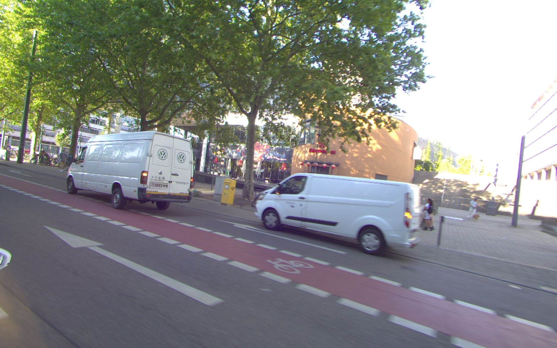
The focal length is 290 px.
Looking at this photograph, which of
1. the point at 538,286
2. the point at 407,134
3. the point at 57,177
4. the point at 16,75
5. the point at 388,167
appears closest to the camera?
the point at 538,286

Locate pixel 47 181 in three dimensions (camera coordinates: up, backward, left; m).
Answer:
(0.00, -16.57, 13.45)

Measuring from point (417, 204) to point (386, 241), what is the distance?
1.29 metres

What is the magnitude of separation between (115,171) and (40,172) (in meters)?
17.0

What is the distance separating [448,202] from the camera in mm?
36575

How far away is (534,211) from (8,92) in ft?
197

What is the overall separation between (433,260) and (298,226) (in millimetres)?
3936

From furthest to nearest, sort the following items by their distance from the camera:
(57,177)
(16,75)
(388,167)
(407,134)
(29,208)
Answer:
(407,134) > (388,167) > (16,75) > (57,177) > (29,208)

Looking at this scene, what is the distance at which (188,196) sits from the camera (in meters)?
9.72

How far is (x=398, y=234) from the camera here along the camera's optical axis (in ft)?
24.1

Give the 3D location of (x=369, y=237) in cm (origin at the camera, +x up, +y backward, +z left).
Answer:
(-142, -763, -239)

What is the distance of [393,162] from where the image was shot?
3933 centimetres

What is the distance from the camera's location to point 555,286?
22.7 feet

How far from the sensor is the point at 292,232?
9.69 metres

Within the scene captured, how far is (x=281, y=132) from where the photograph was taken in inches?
809

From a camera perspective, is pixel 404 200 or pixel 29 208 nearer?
pixel 404 200

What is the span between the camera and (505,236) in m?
14.9

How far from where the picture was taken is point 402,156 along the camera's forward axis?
41061 millimetres

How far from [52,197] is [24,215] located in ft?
13.4

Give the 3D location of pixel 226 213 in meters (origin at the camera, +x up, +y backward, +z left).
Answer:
(-1.32, -12.41, 2.32)

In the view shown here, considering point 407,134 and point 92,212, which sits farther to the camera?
point 407,134

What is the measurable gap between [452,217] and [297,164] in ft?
69.0

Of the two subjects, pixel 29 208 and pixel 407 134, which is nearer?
pixel 29 208
